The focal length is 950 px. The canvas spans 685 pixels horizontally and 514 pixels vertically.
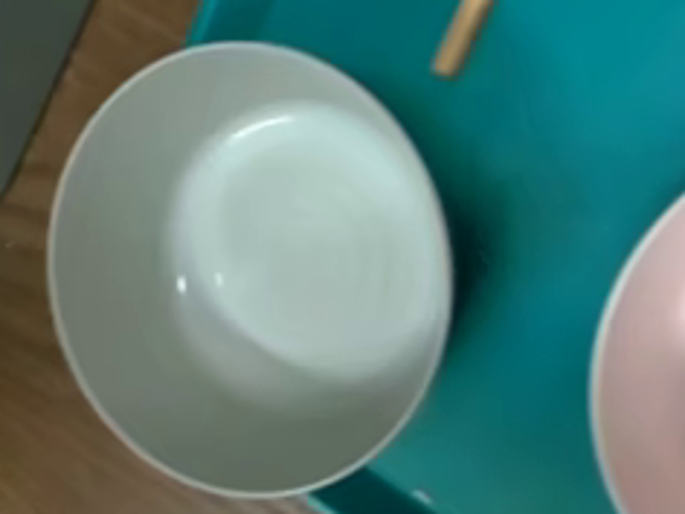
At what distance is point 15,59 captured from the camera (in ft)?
0.992

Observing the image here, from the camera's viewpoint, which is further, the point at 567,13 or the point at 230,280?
the point at 230,280

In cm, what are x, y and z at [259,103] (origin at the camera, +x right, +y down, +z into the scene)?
(-2.5, -4.4, 27.2)

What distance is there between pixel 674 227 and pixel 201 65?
0.125 metres

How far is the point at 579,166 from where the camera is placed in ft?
0.849

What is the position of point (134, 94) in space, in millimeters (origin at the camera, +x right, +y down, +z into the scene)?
(-57, -45, 255)

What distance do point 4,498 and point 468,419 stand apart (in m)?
0.186

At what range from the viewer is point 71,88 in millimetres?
323

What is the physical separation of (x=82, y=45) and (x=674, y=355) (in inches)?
8.39

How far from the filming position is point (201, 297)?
300 mm

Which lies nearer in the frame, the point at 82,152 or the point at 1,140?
the point at 82,152

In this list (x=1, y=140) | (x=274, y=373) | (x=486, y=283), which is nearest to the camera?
(x=486, y=283)

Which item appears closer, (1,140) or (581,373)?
(581,373)

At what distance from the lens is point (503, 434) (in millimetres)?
271

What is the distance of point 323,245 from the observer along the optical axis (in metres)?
0.282

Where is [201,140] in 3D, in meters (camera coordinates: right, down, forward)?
(-0.043, -0.035, 0.283)

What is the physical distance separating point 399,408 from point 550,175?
76 millimetres

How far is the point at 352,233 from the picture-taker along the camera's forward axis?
0.278 metres

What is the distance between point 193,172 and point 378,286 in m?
0.068

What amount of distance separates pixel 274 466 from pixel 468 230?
3.35 inches

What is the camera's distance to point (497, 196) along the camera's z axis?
0.267 metres

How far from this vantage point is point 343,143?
272 mm

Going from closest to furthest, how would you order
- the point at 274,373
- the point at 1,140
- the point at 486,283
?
1. the point at 486,283
2. the point at 274,373
3. the point at 1,140
